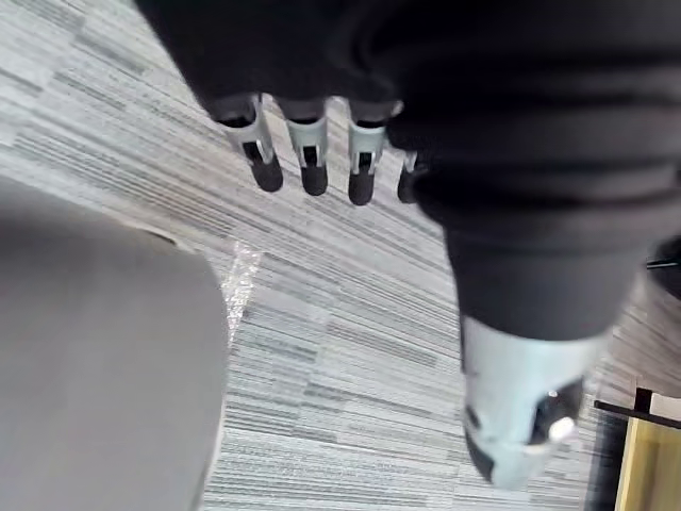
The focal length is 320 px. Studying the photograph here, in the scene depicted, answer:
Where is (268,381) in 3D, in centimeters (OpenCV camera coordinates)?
(-12.2, 17.6, 48.6)

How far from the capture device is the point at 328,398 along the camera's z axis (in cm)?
53.2

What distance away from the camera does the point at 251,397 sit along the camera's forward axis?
474 millimetres

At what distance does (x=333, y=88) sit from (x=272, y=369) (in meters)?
0.474

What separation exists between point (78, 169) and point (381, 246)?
0.445 meters

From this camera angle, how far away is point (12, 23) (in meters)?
0.361

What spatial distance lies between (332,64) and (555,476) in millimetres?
1106

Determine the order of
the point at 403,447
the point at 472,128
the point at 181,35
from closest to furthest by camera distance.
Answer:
the point at 472,128 < the point at 181,35 < the point at 403,447

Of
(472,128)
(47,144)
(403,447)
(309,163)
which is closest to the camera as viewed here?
(472,128)

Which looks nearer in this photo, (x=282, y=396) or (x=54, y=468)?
(x=54, y=468)

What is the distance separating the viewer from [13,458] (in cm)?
6.3

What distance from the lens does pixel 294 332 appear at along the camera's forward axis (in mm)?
506

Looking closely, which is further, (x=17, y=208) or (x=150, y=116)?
(x=150, y=116)

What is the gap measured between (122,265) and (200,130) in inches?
17.11

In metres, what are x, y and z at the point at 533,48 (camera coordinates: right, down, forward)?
(0.024, -0.028, 0.042)

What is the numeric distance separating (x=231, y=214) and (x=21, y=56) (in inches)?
11.42

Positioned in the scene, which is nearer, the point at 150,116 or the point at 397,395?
the point at 150,116

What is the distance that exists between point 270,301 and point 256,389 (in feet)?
0.427

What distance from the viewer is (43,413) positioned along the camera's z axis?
6.8cm

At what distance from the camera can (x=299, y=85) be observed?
0.075m

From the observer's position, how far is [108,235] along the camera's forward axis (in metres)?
0.093

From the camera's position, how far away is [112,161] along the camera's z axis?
40.4 centimetres

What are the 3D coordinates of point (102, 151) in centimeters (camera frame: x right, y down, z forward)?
(-30.7, -14.1, 40.0)
